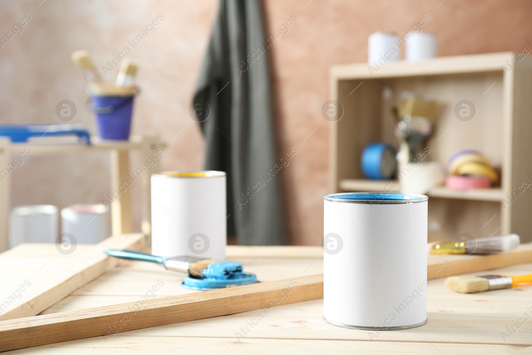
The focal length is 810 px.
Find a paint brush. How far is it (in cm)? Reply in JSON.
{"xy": [196, 269], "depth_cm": 100.6}
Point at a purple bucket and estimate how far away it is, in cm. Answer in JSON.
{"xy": [113, 116], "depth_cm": 175.1}
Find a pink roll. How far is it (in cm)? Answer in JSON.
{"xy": [466, 182], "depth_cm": 173.8}
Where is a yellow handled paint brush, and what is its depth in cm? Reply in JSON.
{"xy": [477, 246], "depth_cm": 109.0}
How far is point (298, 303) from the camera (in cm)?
95.9
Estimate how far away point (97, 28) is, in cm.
232.5
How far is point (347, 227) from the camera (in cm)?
88.1
